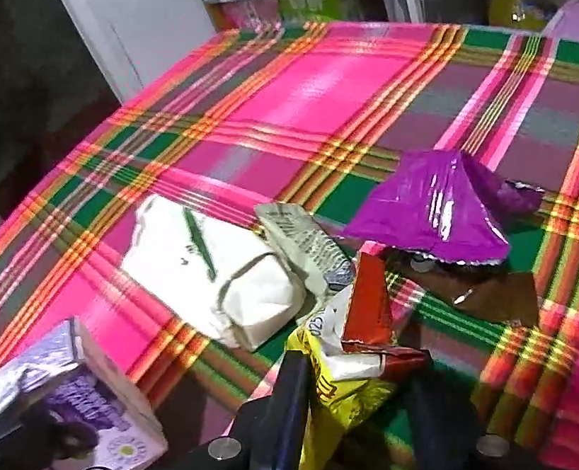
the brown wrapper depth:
14.1 cm
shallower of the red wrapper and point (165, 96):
the red wrapper
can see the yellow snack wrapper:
true
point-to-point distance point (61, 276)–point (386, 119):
24.6 cm
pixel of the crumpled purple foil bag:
(437, 210)
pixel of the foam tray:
not visible
